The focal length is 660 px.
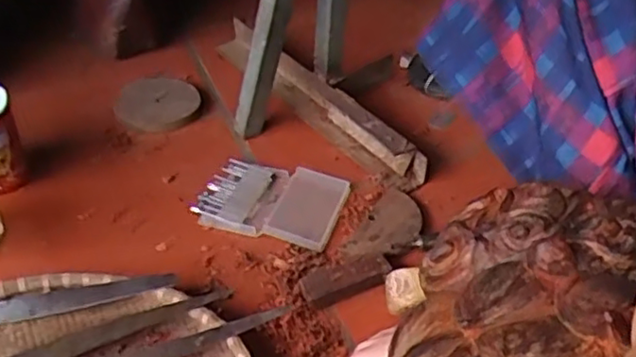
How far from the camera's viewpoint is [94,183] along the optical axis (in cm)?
70.2

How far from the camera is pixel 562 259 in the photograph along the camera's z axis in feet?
0.95

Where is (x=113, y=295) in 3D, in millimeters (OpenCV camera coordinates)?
(-174, 100, 576)

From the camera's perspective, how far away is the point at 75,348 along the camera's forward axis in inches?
21.00

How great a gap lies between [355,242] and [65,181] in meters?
0.32

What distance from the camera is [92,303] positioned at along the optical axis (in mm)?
573

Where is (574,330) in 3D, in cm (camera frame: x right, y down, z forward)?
(10.4, 6.1, 26.2)

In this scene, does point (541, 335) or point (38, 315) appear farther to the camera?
point (38, 315)

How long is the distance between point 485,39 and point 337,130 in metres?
0.30

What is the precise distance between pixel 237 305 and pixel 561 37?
34.0 centimetres

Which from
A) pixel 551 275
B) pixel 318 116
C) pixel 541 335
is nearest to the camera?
pixel 541 335

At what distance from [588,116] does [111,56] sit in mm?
679

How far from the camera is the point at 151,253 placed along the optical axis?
0.64m

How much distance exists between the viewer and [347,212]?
0.68 meters

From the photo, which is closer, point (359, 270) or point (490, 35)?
point (490, 35)

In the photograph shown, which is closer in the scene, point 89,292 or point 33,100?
point 89,292

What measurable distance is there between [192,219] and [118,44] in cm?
34.6

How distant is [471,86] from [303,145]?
11.82 inches

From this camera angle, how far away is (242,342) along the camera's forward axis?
519mm

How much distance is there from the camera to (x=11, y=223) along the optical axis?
2.133ft

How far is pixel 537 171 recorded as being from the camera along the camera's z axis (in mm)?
454

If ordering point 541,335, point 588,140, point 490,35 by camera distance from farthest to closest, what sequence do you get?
point 490,35 > point 588,140 > point 541,335

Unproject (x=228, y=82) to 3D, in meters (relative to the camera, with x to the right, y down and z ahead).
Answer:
(-0.118, -0.126, 0.885)
